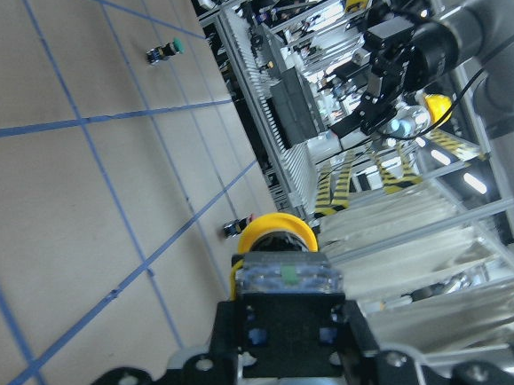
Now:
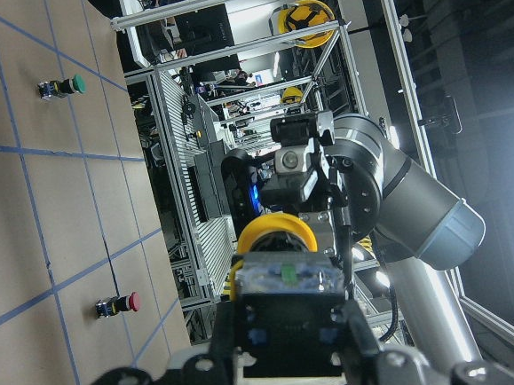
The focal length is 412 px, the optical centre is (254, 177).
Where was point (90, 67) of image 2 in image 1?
[175, 25]
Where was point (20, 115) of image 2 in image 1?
[142, 83]
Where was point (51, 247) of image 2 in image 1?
[186, 185]
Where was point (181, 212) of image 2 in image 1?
[266, 143]
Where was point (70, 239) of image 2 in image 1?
[196, 177]
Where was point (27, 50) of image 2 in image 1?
[132, 24]
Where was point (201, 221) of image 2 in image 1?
[285, 148]
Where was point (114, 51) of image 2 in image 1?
[188, 2]
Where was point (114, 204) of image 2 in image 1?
[219, 144]
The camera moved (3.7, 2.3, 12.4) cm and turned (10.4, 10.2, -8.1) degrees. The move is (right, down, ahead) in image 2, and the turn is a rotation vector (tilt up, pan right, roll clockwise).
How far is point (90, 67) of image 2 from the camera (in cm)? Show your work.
Match in image 1: (175, 25)
Lens distortion: small
With the camera's turn undone = (175, 25) rotated by (-10.4, -10.2, 8.1) degrees = (119, 86)
Parallax in x = 119 − 90 = 29 px
Pixels from centre = 119 − 254 = -135 px
Depth = (focal length × move right − pixels from centre × move ahead) / parallax = (412 × 3.7 − (-135) × 12.4) / 29 = (1524.4 − (-1674)) / 29 = 3198.4 / 29 = 110.3 cm
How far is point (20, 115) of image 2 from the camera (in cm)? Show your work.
Match in image 1: (142, 83)
Lens distortion: small
With the camera's turn undone = (142, 83) rotated by (-10.4, -10.2, 8.1) degrees = (73, 135)
Parallax in x = 73 − 20 = 53 px
Pixels from centre = 73 − 254 = -181 px
Depth = (focal length × move right − pixels from centre × move ahead) / parallax = (412 × 3.7 − (-181) × 12.4) / 53 = (1524.4 − (-2244.4)) / 53 = 3768.8 / 53 = 71.1 cm
